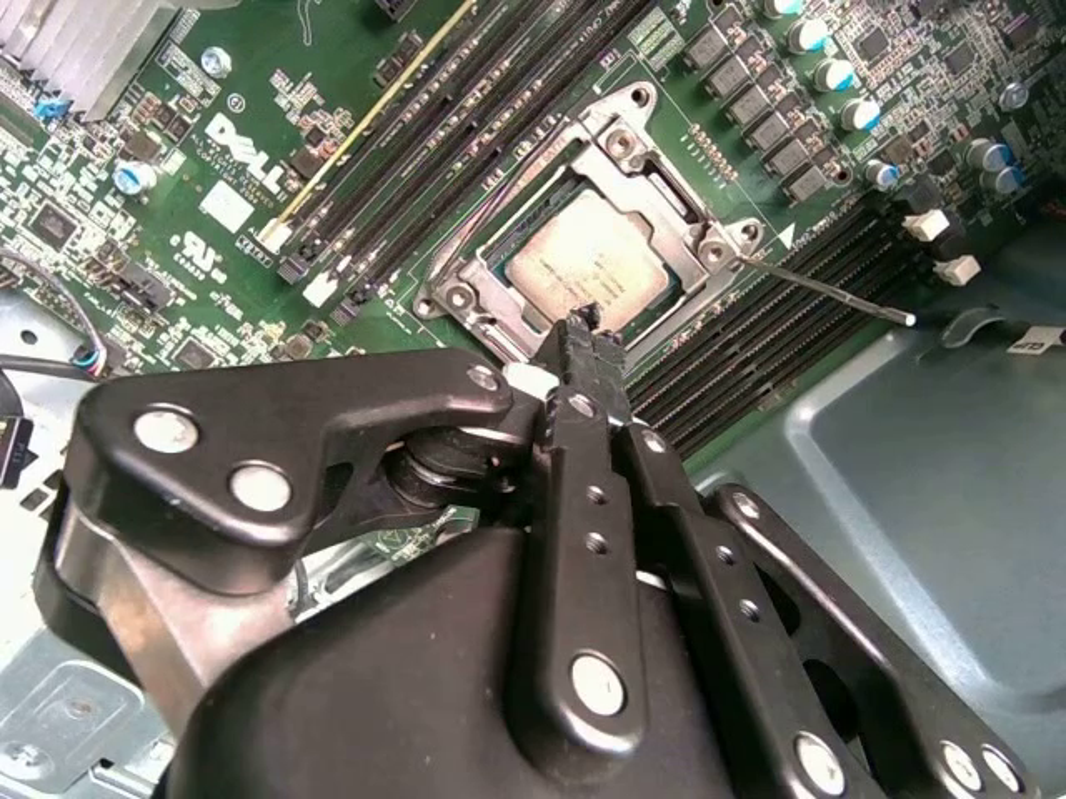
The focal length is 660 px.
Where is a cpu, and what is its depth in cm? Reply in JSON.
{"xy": [587, 277], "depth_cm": 21.2}
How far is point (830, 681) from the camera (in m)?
0.099
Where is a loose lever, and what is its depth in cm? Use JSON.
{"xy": [825, 290], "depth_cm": 22.3}
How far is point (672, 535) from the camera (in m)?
0.098
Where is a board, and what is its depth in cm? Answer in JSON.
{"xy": [250, 157], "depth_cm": 20.1}
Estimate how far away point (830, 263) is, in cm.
21.8
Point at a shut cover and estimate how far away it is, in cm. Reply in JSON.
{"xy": [668, 192], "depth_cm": 20.3}
